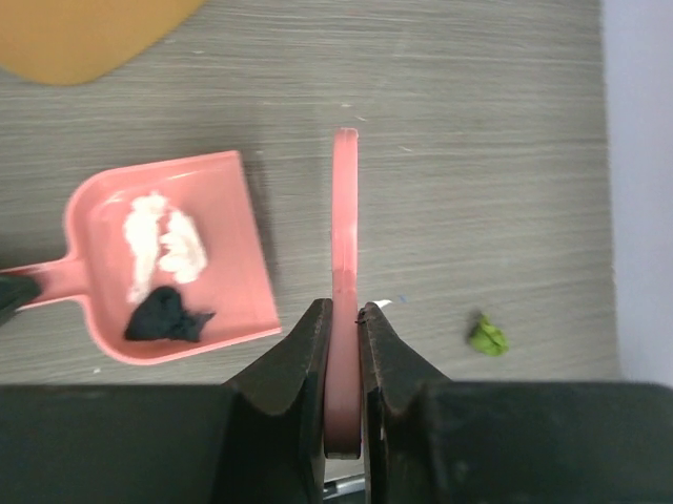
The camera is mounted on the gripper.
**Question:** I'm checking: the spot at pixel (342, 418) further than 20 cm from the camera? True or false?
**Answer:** False

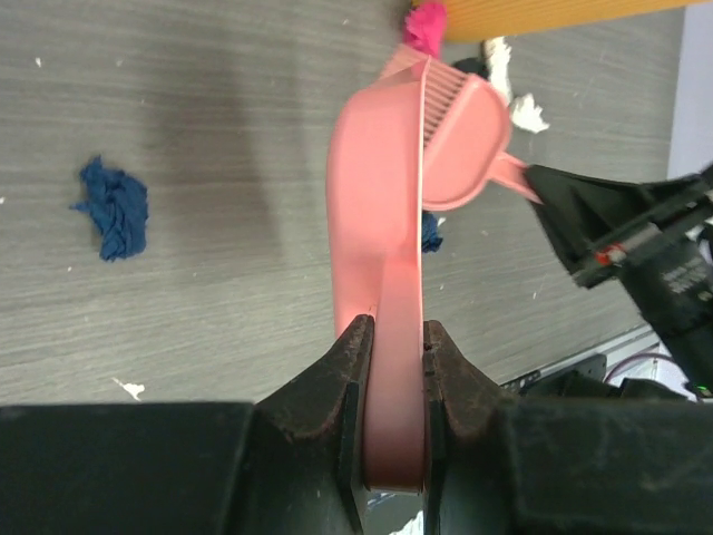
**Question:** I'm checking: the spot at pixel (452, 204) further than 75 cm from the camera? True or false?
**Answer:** False

